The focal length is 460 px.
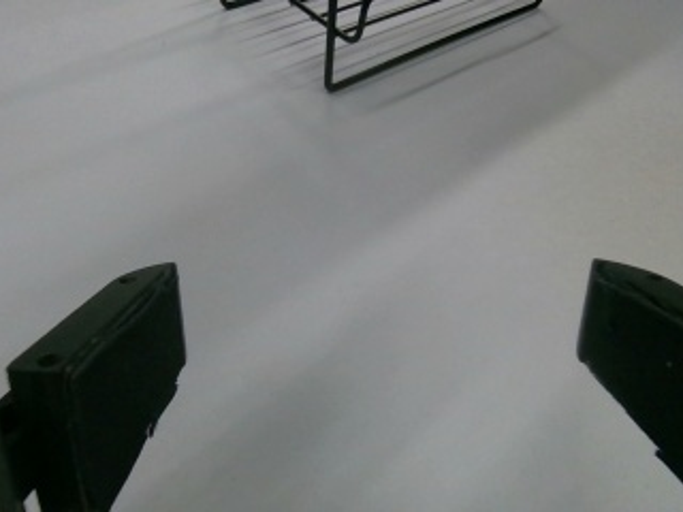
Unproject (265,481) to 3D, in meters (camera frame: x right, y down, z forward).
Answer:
(-0.023, 0.067, 0.136)

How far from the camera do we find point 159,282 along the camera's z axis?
0.09m

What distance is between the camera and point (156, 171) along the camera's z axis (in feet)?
0.67

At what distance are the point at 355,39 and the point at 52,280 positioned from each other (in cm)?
21.1

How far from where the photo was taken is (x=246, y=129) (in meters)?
0.23

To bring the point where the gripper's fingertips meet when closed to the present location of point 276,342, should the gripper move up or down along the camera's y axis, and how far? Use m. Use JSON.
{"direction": "down", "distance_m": 0.023}

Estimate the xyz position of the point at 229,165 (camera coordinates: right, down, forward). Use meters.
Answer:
(-0.052, -0.042, 0.212)

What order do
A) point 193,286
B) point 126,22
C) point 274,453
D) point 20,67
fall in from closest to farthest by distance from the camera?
point 274,453
point 193,286
point 20,67
point 126,22

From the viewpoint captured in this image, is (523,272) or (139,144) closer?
(523,272)

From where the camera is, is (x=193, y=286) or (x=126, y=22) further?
(x=126, y=22)

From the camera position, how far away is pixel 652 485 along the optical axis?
146mm

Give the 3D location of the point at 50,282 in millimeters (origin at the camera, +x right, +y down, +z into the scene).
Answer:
(-108, 10, 168)

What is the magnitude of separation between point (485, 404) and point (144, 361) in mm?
118

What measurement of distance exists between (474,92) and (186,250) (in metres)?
0.18

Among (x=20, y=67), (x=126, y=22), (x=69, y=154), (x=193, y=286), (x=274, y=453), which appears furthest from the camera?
(x=126, y=22)

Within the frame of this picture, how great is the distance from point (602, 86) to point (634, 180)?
81mm

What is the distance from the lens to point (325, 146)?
0.739 feet

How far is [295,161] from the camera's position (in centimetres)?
21.7

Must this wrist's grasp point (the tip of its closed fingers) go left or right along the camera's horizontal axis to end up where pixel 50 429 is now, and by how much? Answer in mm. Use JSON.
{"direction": "left", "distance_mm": 46}

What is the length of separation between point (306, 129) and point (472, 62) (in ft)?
0.40

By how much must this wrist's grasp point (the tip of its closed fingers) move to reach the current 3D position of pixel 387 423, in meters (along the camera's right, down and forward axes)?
(0.007, 0.047, 0.036)

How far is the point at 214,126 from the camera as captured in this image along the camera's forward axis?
226 millimetres

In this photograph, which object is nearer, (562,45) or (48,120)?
(48,120)

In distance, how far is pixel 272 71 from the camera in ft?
0.85

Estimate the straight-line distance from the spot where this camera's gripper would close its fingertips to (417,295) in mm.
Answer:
70

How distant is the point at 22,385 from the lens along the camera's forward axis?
60 millimetres

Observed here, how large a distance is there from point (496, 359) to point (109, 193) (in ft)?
0.56
